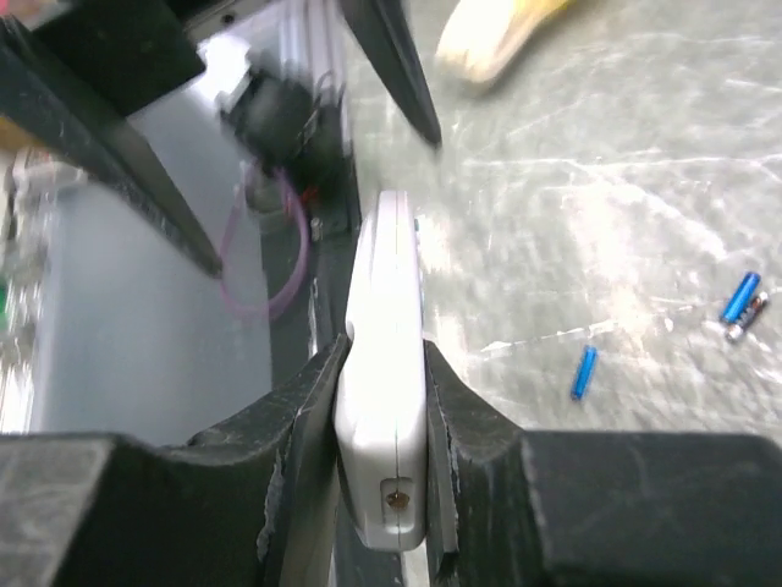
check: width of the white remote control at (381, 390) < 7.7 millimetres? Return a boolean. False
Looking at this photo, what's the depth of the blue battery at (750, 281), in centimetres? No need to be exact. Approx. 37 centimetres.
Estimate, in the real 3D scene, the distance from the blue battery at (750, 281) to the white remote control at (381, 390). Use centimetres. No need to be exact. Approx. 38 centimetres.
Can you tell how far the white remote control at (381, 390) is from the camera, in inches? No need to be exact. Approx. 4 inches.
